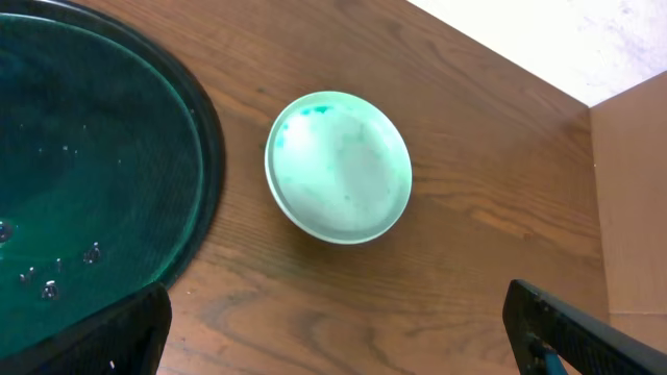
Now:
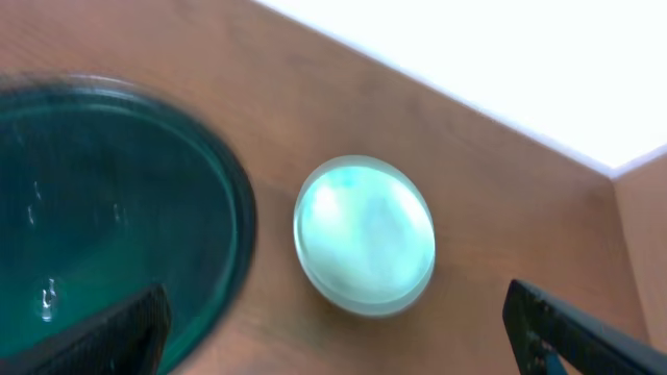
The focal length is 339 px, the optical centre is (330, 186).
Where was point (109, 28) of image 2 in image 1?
out of view
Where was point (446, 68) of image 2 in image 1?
out of view
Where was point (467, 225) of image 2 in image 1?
[444, 154]
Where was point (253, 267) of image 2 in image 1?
[222, 199]
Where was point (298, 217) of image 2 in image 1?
[269, 149]
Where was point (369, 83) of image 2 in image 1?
out of view
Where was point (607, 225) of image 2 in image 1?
[578, 154]
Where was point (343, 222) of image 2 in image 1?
[316, 151]
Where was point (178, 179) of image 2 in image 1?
[132, 106]
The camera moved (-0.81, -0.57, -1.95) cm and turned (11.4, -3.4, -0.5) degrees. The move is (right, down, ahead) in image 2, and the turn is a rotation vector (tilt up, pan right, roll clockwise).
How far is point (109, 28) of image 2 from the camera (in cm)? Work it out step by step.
Same point in image 1: out of view, so can't triangulate
Estimated depth ≈ 47.2 cm
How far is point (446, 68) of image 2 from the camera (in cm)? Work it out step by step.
Same point in image 1: out of view, so can't triangulate
Estimated depth ≈ 59.6 cm
